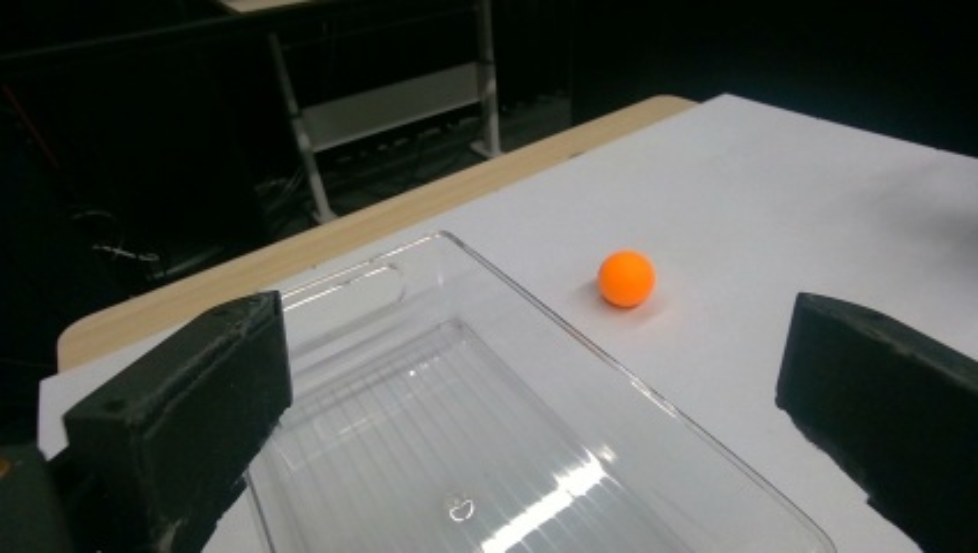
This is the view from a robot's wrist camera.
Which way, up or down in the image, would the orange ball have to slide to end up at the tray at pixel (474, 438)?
down

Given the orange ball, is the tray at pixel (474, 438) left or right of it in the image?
left

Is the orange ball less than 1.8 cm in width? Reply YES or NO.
NO

